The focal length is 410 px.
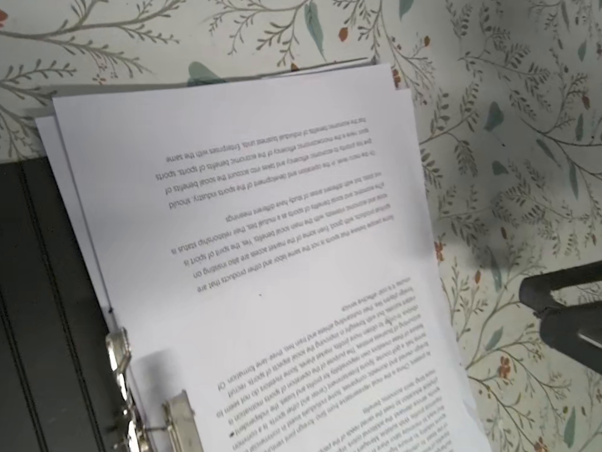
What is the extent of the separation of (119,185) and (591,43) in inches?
20.91

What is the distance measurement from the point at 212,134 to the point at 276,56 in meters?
0.07

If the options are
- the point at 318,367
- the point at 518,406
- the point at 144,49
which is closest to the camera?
the point at 144,49

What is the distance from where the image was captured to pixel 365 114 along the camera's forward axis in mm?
270

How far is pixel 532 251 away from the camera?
388 mm

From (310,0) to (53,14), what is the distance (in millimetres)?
153

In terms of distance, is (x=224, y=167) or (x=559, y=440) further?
(x=559, y=440)

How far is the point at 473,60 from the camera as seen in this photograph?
36.9cm

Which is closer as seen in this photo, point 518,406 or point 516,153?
point 518,406

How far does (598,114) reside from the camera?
0.51 m

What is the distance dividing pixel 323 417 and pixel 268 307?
0.215ft

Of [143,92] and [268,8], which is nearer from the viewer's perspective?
[143,92]

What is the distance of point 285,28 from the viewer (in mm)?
246

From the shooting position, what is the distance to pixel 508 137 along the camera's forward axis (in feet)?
1.27

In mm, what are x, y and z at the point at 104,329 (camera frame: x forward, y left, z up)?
(156, 82, -41)

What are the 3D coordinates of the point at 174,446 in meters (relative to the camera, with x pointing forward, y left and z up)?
(0.163, 0.055, -0.089)

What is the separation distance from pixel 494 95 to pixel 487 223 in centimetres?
10.2

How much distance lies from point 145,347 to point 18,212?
0.239ft

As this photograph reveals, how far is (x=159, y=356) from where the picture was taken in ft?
0.55

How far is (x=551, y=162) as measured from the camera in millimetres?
429

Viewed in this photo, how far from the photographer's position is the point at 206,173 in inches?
7.78

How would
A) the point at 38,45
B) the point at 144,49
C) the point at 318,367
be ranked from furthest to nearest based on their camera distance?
the point at 318,367 > the point at 144,49 > the point at 38,45

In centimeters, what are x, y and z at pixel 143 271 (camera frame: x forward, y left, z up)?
(16.8, 7.0, -1.9)
